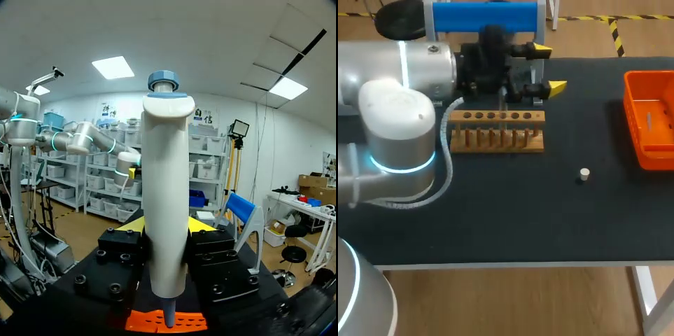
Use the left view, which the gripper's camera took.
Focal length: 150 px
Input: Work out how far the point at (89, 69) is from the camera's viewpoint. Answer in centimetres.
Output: Roughly 189.9 cm.
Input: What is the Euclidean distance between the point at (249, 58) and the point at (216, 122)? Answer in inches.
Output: Roughly 56.9 in.
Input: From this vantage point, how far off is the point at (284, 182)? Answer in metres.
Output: Roughly 2.498 m.
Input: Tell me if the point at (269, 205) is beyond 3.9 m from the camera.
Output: Nope.
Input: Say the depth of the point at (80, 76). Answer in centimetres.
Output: Roughly 207.5 cm.
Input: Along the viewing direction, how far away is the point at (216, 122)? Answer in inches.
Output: Roughly 104.4 in.
